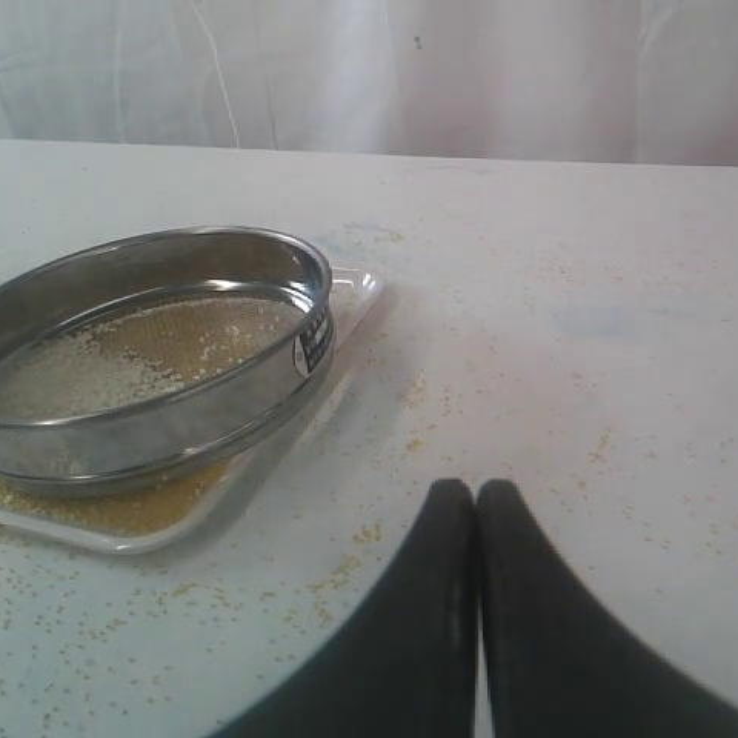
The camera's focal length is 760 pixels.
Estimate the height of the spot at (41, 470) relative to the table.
~31 mm
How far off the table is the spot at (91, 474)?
~29 mm
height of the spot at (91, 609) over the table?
~0 mm
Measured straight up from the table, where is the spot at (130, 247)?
~48 mm
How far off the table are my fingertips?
~163 mm
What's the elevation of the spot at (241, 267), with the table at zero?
~29 mm
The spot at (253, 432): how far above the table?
~17 mm
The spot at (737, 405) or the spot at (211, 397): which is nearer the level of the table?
the spot at (737, 405)
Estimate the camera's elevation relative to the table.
~257 mm
